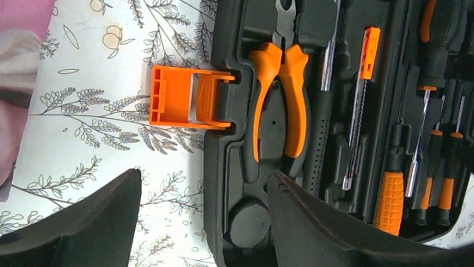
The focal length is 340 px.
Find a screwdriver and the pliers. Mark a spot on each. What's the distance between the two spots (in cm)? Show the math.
Screwdriver: at (452, 164), depth ≈ 33.5 cm
Pliers: at (280, 58), depth ≈ 21.7 cm
Gap in the image plane ≈ 21.5 cm
Depth gap = 33.5 - 21.7 = 11.8 cm
Distance = sqrt(gap in the image plane^2 + depth gap^2) = sqrt(21.5^2 + 11.8^2) = 24.5 cm
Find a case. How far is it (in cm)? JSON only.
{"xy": [390, 4], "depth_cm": 24.9}
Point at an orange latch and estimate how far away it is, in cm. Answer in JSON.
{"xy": [171, 82], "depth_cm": 20.5}
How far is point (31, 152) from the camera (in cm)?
18.4
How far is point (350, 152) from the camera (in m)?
0.263
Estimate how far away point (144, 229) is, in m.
0.224
